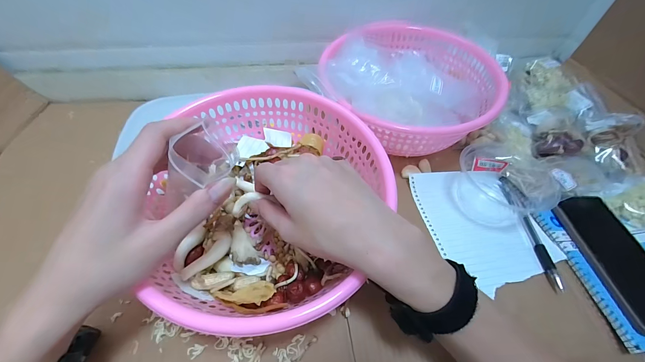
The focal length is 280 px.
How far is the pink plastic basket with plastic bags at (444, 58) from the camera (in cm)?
41.9
